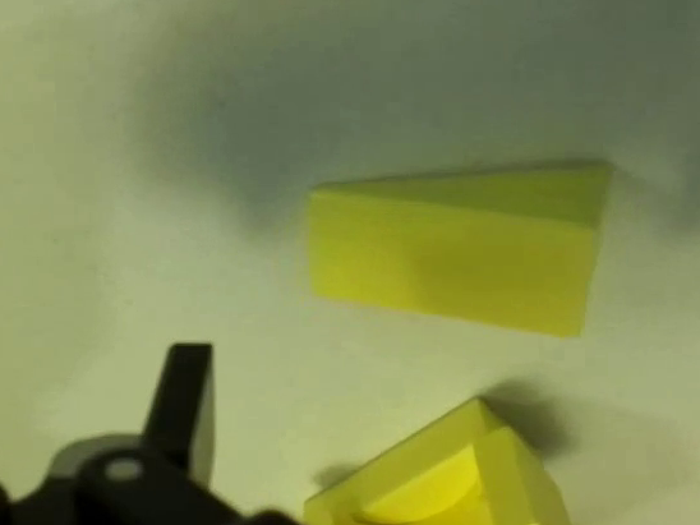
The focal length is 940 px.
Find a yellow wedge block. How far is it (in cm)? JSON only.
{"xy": [468, 248], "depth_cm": 19.4}
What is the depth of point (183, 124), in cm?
19.1
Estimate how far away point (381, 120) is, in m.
0.192
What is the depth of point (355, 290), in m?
0.211
